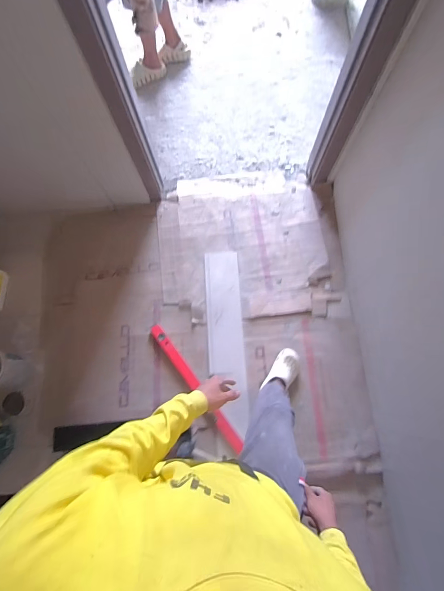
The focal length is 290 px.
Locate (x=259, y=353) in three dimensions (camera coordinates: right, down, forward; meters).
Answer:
(0.173, 0.266, 1.351)

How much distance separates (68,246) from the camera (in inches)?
58.99

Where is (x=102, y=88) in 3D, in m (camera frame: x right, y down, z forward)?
(-0.389, -0.675, 0.951)

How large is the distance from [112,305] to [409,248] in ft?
4.262

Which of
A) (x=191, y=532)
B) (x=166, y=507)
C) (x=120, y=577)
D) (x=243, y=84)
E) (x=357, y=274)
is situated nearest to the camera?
(x=120, y=577)

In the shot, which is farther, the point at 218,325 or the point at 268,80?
the point at 268,80

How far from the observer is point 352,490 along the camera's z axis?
1.195 meters

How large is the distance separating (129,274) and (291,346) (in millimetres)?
859

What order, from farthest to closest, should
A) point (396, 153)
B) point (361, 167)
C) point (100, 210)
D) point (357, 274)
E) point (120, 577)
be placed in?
1. point (100, 210)
2. point (357, 274)
3. point (361, 167)
4. point (396, 153)
5. point (120, 577)

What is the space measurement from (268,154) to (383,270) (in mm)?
910

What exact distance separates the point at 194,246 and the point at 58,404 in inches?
37.80

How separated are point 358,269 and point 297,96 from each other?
3.768ft

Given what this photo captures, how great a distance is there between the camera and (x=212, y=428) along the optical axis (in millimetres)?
1253

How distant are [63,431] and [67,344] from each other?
37.8 centimetres

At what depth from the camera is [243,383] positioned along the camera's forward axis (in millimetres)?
1310

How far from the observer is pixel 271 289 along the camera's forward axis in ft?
4.694

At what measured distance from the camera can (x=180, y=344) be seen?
1372mm

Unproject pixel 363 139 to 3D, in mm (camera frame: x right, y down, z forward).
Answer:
(562, -625, 1165)

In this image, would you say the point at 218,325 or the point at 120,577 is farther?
the point at 218,325

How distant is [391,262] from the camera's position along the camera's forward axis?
1199 mm

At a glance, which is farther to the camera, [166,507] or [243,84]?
[243,84]

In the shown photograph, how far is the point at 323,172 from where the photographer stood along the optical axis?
4.687 feet

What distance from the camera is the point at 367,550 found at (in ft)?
3.696
